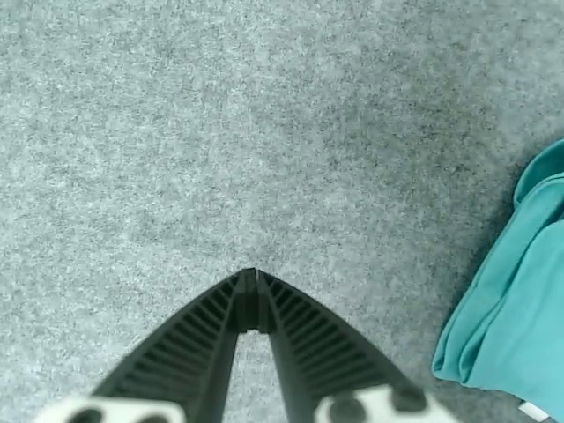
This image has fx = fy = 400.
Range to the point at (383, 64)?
approximately 9 inches
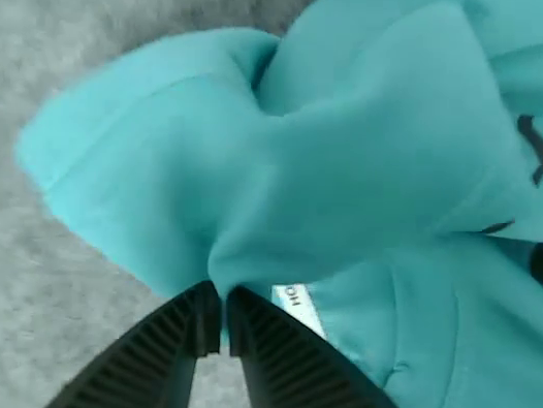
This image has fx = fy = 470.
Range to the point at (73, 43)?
approximately 7 inches
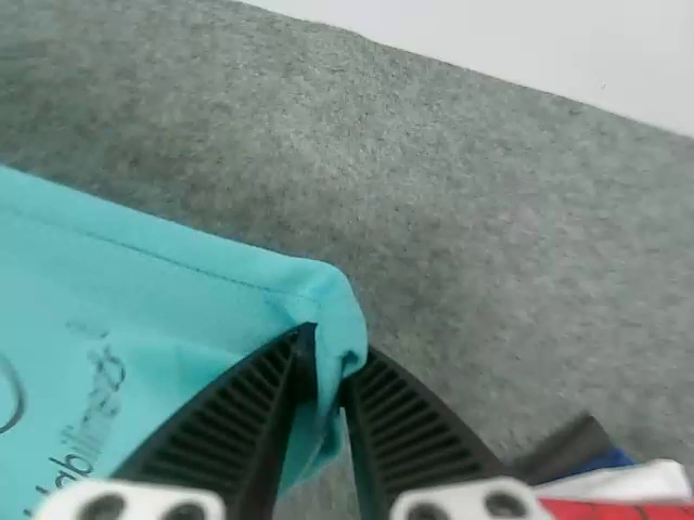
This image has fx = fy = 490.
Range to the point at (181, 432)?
approximately 3 inches
